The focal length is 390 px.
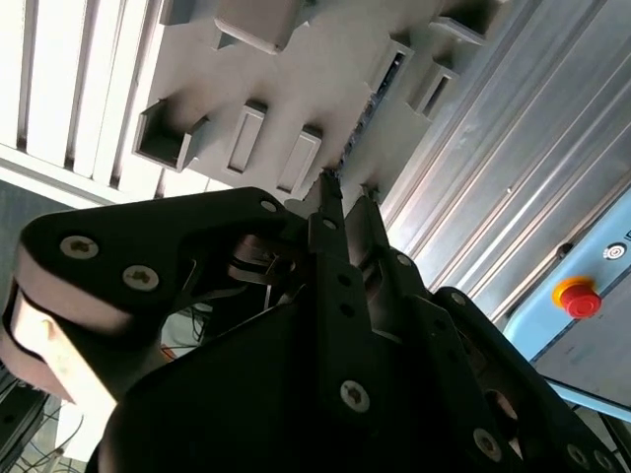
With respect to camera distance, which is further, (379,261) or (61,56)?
(61,56)

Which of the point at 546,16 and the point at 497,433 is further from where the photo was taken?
the point at 546,16

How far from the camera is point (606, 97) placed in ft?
0.96

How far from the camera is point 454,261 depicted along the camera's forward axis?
0.38 metres

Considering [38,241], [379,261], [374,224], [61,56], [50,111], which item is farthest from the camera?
[50,111]

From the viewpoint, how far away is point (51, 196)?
355mm

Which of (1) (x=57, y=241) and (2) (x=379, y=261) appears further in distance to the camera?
(2) (x=379, y=261)

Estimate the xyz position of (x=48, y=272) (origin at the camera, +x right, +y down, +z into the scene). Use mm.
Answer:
(-46, 7, 66)

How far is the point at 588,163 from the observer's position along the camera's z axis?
1.051ft

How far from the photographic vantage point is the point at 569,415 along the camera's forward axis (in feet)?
0.30

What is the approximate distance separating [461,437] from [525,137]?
11.98 inches

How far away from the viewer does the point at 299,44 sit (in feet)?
0.91

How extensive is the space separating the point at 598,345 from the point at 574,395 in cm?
7.0

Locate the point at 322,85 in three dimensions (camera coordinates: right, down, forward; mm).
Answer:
(6, -111, 291)

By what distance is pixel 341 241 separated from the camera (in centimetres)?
12.3

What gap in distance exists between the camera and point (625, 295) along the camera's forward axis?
1.161 feet

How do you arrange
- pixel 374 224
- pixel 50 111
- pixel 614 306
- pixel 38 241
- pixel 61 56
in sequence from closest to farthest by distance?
pixel 38 241
pixel 374 224
pixel 61 56
pixel 50 111
pixel 614 306

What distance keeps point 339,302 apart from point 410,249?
29.7 centimetres

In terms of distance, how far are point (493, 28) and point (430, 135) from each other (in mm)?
91

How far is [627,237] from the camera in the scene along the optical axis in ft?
1.04

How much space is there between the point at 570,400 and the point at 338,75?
0.42 meters

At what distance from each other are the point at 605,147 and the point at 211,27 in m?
0.32

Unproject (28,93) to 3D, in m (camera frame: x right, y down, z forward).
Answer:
(-0.229, -0.112, 0.309)
